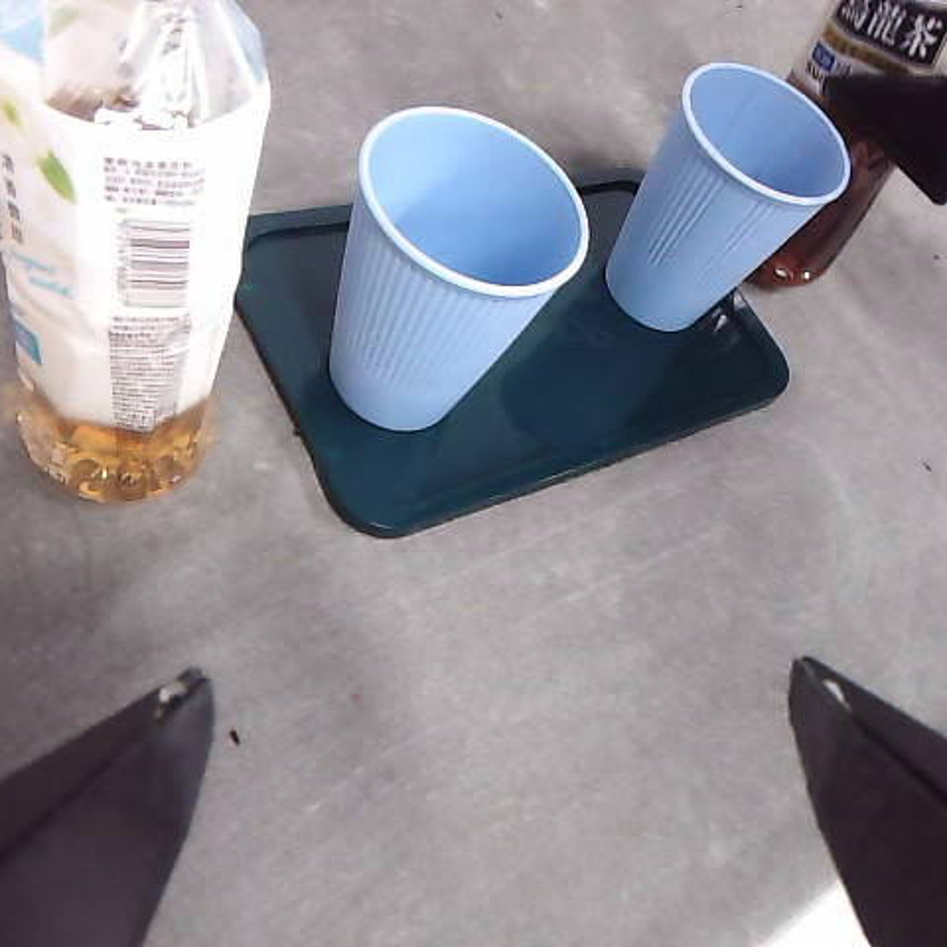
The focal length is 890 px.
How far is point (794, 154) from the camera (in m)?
0.42
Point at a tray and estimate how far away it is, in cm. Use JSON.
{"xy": [592, 389], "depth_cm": 42.9}
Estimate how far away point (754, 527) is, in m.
0.43
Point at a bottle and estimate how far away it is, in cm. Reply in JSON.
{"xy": [127, 107], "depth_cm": 19.1}
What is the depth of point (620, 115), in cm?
55.0
